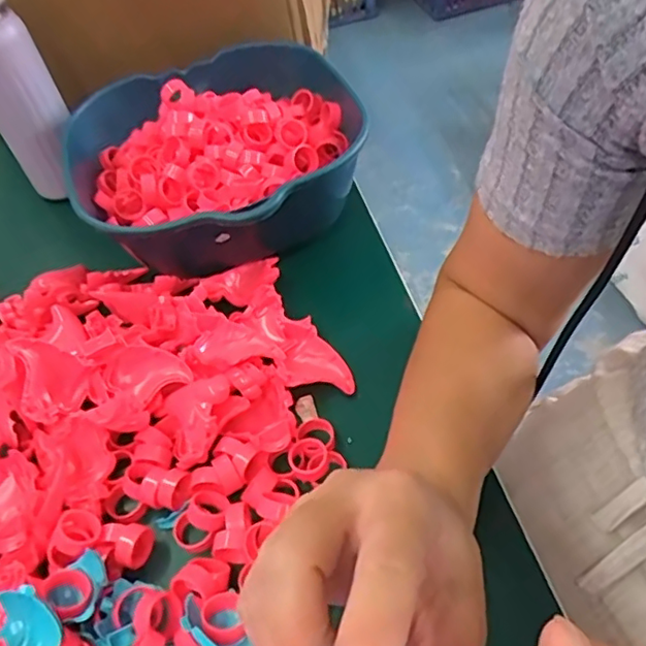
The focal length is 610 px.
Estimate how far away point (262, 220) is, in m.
0.517
